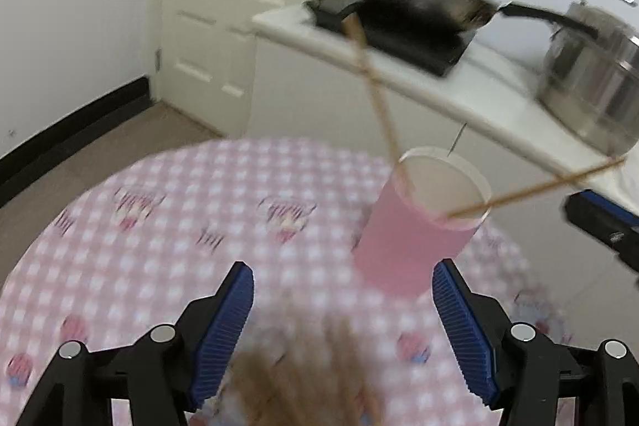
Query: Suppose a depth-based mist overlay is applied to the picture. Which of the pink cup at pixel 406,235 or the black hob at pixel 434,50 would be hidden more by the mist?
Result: The black hob
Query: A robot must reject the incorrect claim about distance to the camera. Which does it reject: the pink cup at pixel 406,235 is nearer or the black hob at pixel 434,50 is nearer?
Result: The black hob is nearer
